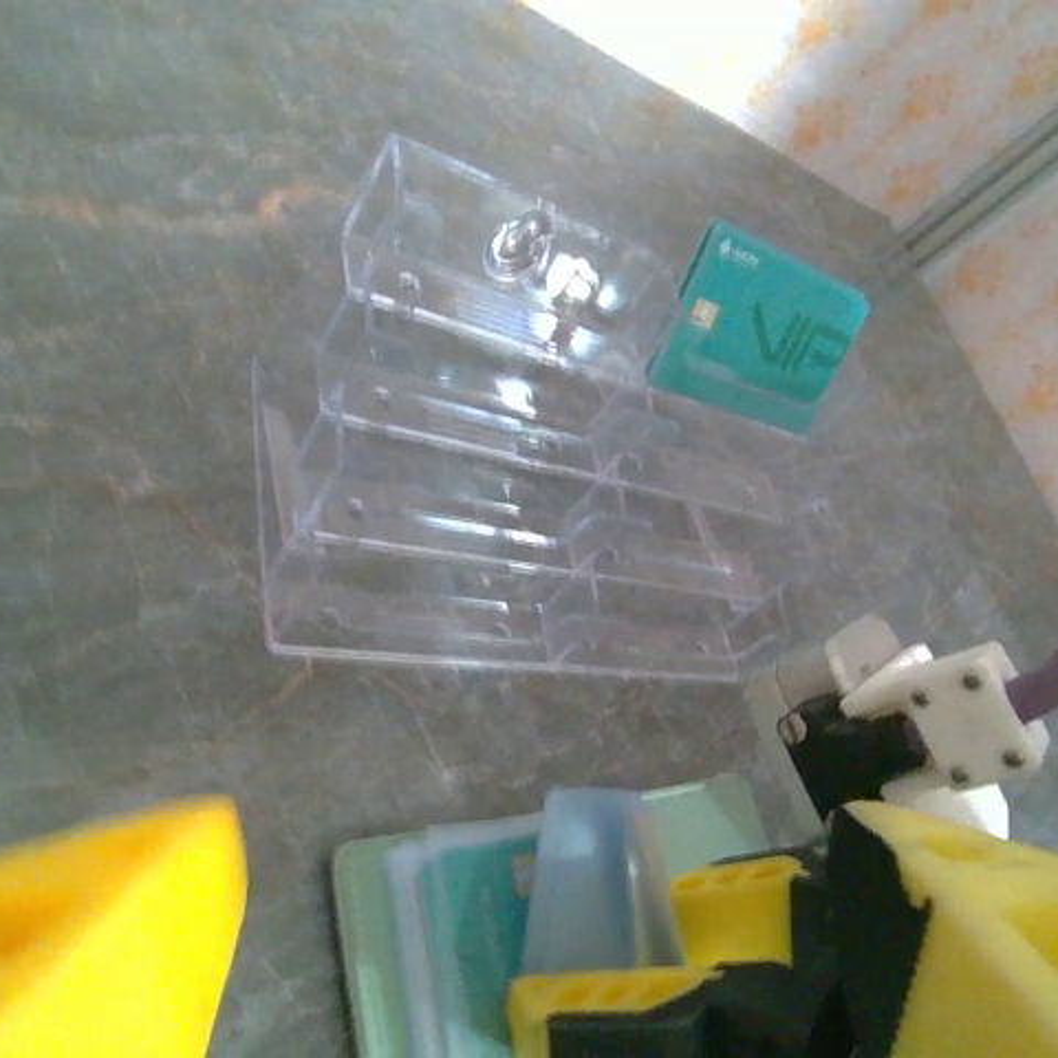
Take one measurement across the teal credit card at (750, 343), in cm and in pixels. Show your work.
Actual span ~ 5.5 cm
Edges: (720, 405), (794, 257)
Span in the image = sqrt((794 - 720)**2 + (405 - 257)**2) = 165 px
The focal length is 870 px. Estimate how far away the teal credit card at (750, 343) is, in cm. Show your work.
Distance = focal length * actual span / span in the image = 870 * 5.5 / 165 = 29.0 cm
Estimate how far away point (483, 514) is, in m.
0.308
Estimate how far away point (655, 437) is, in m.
0.304
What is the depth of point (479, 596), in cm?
29.2
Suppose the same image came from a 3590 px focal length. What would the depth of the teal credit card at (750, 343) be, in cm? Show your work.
Distance = focal length * actual span / span in the image = 3590 * 5.5 / 165 = 119.7 cm
